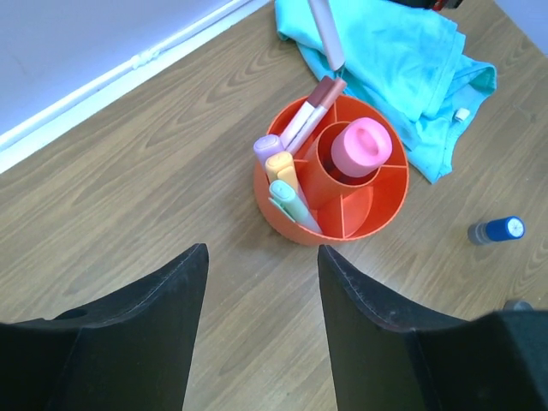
[request] How wide does the pink cap measure in inches? Reply in plain English.
[reply] Maybe 1.9 inches.
[request] Depth-wise, which is further back, the orange tub or the pink cap? Reply in plain English.
[reply] The orange tub lies farther out.
[request] Let me know the depth of the teal cloth. I need it in inches. Reply in plain English.
[reply] Looks like 18.3 inches.
